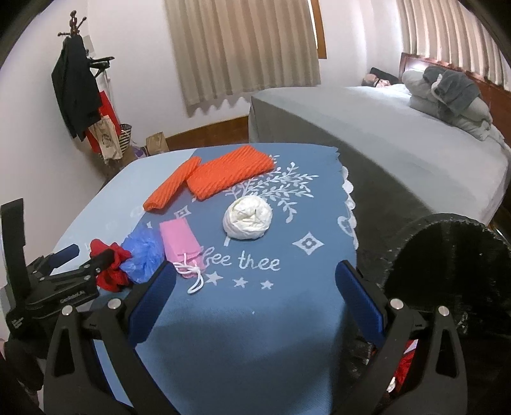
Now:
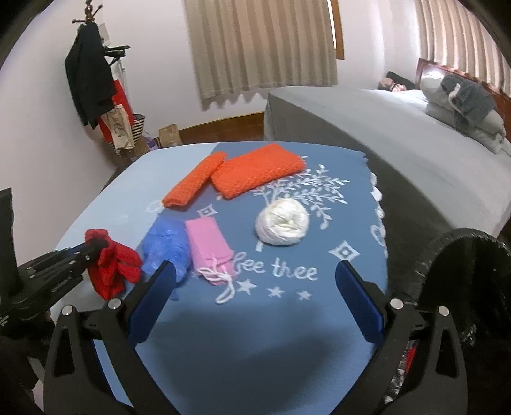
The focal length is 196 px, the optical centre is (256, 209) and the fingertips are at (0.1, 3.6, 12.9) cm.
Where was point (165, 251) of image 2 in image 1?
[141, 249]
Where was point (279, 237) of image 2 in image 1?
[242, 231]
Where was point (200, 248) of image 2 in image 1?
[172, 246]
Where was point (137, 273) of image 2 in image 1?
[119, 272]
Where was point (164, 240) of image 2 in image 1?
[141, 240]
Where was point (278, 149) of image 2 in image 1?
[250, 150]
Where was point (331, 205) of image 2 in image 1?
[298, 200]
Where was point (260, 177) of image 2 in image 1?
[230, 177]
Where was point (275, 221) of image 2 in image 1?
[237, 217]
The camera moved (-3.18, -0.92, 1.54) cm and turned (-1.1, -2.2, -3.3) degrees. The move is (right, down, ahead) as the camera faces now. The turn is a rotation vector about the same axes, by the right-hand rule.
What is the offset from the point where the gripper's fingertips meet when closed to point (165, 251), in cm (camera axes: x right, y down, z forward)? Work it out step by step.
In image 1: (141, 249)
Lens distortion: too large to triangulate
Estimated depth ≈ 17.4 cm
Right of the camera ≈ -8.9 cm
Down from the camera ≈ 4.2 cm
From the fingertips = (right, down, depth) − fingertips = (-8.9, 4.2, 17.4) − (0.1, 3.6, 12.9) = (-9.0, 0.6, 4.5) cm
Between the fingers? no
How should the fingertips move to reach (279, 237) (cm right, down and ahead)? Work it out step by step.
In image 1: (242, 231)
Lens distortion: small
With the camera's turn undone = (242, 231) rotated by (1.1, 2.2, 3.3) degrees = (248, 227)
Shift in x = 248 − 279 = -31 px
Pixels from centre = 248 − 256 = -8 px
Depth = (focal length × move right − pixels from centre × move ahead) / shift = (196 × (-3.18) − (-8) × 1.54) / (-31) = (-623.28 − (-12.32)) / (-31) = -610.96 / (-31) = 19.7 cm
Right of the camera = (x − centre x) × depth / focal length = (279 − 256) × 19.7 / 196 = 2.3 cm
Down from the camera = (y − centre y) × depth / focal length = (237 − 209) × 19.7 / 196 = 2.8 cm
From the fingertips = (right, down, depth) − fingertips = (2.3, 2.8, 19.7) − (0.1, 3.6, 12.9) = (2.2, -0.8, 6.8) cm
Between the fingers? no
